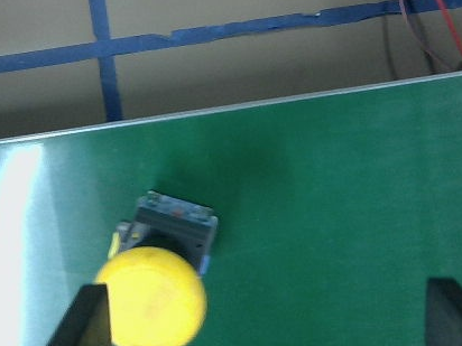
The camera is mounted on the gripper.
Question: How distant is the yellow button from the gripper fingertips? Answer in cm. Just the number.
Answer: 5.6

